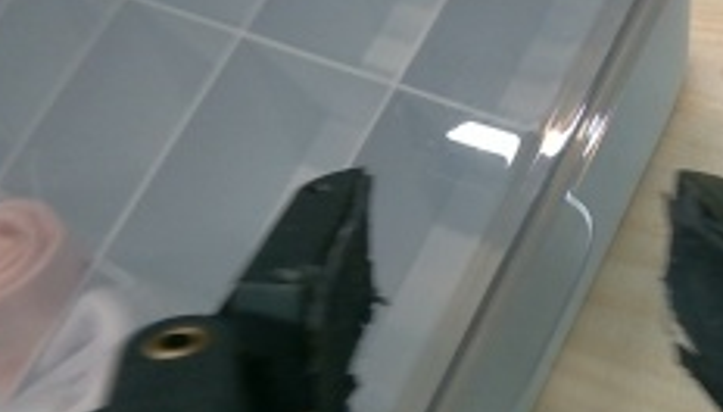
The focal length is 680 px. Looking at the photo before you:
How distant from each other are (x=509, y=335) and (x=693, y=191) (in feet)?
0.227

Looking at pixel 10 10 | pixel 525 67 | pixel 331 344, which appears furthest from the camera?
pixel 10 10

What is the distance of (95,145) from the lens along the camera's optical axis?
8.97 inches

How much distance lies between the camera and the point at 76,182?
0.225 m

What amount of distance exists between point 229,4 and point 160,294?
9.4 cm

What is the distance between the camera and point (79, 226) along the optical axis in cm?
21.6

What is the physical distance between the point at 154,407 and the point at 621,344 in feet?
0.502

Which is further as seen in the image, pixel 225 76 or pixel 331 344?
pixel 225 76

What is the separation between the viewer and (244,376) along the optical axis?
7.2 centimetres

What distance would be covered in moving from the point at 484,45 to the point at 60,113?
14.8 cm

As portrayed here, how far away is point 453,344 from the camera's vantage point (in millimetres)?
122

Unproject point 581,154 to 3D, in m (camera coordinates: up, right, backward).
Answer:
(0.010, 0.043, -0.127)

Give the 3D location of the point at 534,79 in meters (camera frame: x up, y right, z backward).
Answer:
(0.031, 0.043, -0.163)

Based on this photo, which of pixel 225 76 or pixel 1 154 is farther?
pixel 1 154

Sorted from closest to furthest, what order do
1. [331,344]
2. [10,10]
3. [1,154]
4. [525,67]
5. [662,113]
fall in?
1. [331,344]
2. [525,67]
3. [662,113]
4. [1,154]
5. [10,10]

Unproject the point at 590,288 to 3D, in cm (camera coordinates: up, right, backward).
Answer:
(-2.4, 6.8, -19.3)

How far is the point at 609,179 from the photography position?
0.166 metres

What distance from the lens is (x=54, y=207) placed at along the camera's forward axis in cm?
22.4

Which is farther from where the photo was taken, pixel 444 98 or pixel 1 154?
pixel 1 154

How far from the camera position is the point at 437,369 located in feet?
0.398

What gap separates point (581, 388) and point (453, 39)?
104 mm

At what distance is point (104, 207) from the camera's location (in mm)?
215

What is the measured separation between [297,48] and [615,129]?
0.097 m
